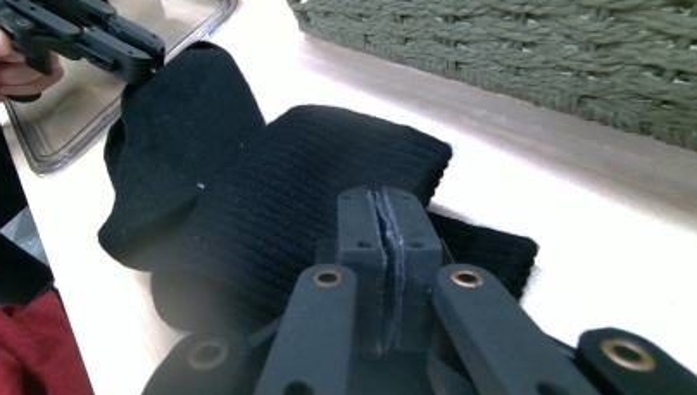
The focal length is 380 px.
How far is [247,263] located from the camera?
0.358 feet

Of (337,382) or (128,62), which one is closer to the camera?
(337,382)

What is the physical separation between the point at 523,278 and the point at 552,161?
0.051m

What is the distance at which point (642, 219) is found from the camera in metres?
0.115

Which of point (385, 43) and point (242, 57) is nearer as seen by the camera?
point (385, 43)

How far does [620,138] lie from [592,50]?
0.034 m

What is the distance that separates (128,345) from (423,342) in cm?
14.0

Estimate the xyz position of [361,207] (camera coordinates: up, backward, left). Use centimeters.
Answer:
(-0.2, -9.1, -0.3)

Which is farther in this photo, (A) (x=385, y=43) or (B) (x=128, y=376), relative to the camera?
(A) (x=385, y=43)

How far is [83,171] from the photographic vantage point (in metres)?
0.245

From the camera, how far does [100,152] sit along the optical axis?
251mm

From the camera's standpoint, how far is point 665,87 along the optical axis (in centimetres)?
11.0

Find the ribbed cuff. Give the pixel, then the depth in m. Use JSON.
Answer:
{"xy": [306, 185], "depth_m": 0.120}

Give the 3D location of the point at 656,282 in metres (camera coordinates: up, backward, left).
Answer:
(-0.024, -0.106, -0.086)

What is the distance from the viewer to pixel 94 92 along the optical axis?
303 mm

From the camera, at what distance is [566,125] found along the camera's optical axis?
0.457 feet

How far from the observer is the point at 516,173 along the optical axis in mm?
137

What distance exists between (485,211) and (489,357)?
0.088m
